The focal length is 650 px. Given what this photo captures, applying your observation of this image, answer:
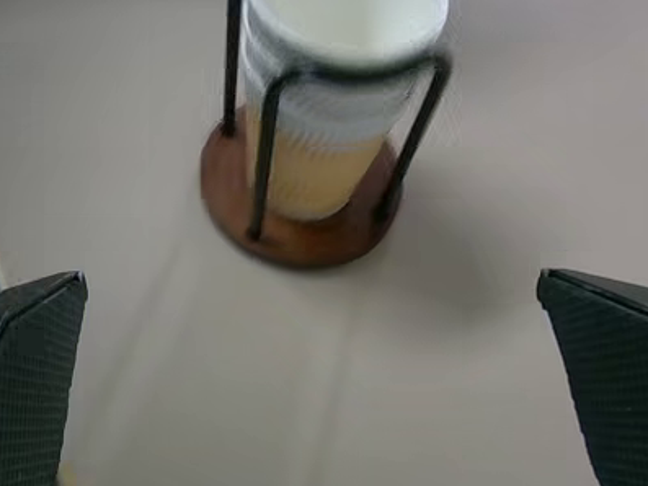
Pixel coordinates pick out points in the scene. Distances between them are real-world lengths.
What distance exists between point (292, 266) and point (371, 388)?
0.222ft

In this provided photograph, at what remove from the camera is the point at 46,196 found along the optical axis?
0.309 m

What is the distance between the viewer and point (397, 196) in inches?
13.04

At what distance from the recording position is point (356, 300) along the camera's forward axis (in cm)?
31.3

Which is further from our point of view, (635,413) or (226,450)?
(226,450)

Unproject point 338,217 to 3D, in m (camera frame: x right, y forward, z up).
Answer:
(0.007, 0.324, 0.013)

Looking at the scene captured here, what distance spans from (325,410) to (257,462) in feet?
0.123

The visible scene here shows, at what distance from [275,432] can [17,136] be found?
203 mm

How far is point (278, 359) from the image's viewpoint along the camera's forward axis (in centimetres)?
29.2

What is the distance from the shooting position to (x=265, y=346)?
0.963 feet

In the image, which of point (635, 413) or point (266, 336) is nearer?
point (635, 413)

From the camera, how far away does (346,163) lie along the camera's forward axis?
269 millimetres

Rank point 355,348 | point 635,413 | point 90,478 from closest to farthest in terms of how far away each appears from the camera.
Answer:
point 635,413
point 90,478
point 355,348

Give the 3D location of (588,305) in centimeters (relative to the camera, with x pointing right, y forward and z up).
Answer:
(3.7, 9.6, -0.9)

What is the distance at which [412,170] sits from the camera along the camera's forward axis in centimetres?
35.4

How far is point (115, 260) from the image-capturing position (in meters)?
0.299

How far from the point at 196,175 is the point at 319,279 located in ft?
0.276

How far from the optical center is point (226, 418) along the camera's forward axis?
0.904 ft

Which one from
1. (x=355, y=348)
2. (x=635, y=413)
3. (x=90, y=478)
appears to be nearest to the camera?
(x=635, y=413)

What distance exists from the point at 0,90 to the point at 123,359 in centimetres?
17.3

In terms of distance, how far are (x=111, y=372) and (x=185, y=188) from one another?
0.102 metres

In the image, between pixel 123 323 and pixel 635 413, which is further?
pixel 123 323

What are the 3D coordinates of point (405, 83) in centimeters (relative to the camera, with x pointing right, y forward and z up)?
(2.8, 23.0, 5.6)
